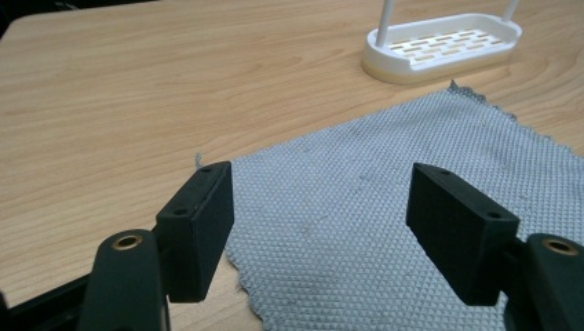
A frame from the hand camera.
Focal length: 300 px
closest between the rack at 440,48 and the cloth at 386,207 ... The cloth
the point at 299,239 depth value ... 166 mm
farther-by the point at 481,188 vs the point at 429,177 ... 100 mm
more remote of the point at 221,242 and the point at 51,213 ... The point at 51,213
